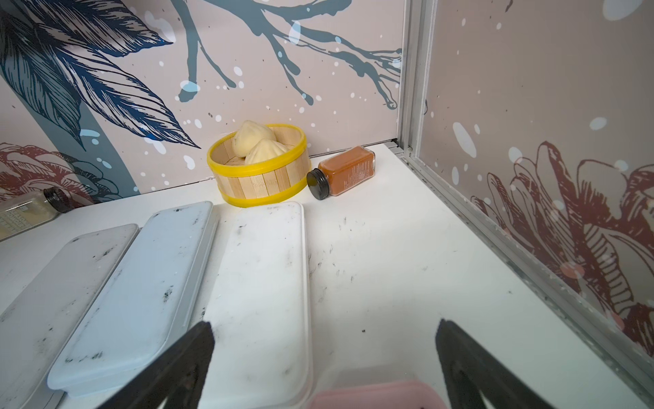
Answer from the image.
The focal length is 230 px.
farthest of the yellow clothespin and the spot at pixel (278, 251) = not in this picture
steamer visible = yes
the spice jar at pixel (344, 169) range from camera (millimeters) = 337
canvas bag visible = no
